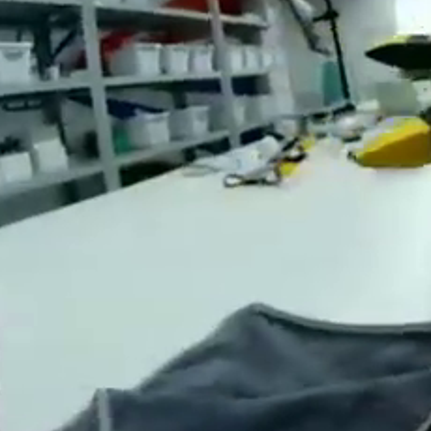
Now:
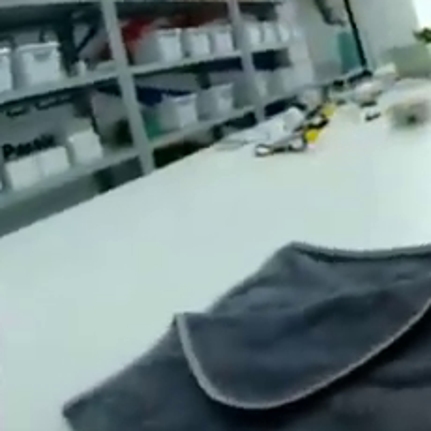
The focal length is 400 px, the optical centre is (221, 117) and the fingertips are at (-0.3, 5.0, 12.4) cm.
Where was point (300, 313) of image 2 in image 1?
[260, 411]
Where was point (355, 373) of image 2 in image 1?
out of view
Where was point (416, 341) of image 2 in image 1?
out of view
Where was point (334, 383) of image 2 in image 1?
out of view
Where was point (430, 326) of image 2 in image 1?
out of view
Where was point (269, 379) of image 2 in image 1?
out of view
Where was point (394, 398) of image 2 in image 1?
out of view
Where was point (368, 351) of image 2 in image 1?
out of view
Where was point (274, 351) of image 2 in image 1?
out of view
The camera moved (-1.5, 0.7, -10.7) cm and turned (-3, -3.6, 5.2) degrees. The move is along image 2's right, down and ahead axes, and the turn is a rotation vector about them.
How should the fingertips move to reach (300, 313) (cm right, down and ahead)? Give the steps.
Match in image 1: (260, 411)
Lens distortion: too large to triangulate
Estimated depth: about 33.7 cm
Right of the camera: about 7.4 cm
Down from the camera: about 18.3 cm
Offset = (right, down, depth) - fingertips = (7.4, 18.3, 33.7) - (-0.3, 5.0, 12.4) = (7.7, 13.3, 21.3) cm
Would closing now pinch that exact spot? no
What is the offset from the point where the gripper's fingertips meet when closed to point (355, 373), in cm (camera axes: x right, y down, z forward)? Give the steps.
Match in image 1: out of view, so can't triangulate
Estimated depth: about 24.8 cm
Right of the camera: about 10.2 cm
Down from the camera: about 19.6 cm
Offset = (right, down, depth) - fingertips = (10.2, 19.6, 24.8) - (-0.3, 5.0, 12.4) = (10.5, 14.6, 12.4) cm
Would closing now pinch that exact spot? no
